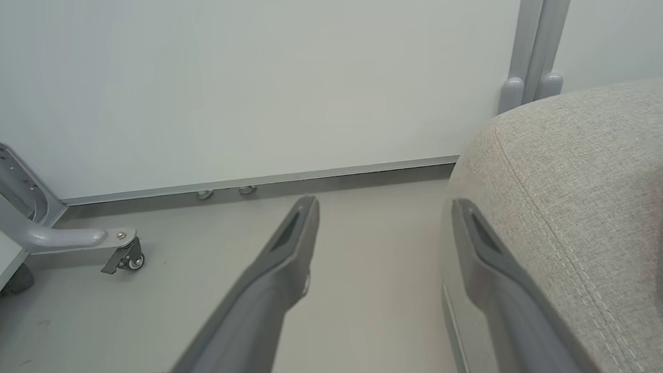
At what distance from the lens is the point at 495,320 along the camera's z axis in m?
0.071

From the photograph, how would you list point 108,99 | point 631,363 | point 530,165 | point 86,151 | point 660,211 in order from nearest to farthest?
point 631,363 < point 660,211 < point 530,165 < point 108,99 < point 86,151

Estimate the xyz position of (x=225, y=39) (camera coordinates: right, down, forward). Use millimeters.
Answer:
(-160, -224, 527)

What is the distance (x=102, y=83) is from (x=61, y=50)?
6.9 centimetres

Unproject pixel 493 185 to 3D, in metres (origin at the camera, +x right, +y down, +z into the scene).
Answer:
(0.138, 0.000, 0.270)

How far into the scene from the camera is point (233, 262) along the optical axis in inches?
25.98

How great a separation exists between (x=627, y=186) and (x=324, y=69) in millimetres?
453

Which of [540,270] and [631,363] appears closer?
[631,363]

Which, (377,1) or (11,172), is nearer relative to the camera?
(377,1)

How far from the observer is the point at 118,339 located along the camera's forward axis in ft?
1.938

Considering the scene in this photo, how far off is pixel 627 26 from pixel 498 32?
211 millimetres

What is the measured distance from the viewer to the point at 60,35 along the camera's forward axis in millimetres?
533

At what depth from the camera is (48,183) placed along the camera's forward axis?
0.743m

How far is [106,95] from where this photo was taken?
600 millimetres

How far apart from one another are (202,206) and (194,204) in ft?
0.072

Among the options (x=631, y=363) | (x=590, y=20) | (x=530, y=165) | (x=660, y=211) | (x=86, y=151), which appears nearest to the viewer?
(x=631, y=363)

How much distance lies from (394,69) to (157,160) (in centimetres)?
48.6

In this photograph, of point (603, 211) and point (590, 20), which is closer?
point (603, 211)

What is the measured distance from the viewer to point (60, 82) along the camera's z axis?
58.6 cm

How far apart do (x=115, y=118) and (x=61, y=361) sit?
0.411 metres

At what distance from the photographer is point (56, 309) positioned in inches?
26.05

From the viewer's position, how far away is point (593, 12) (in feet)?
1.496

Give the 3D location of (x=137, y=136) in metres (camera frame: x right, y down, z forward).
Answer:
(-0.353, -0.092, 0.654)
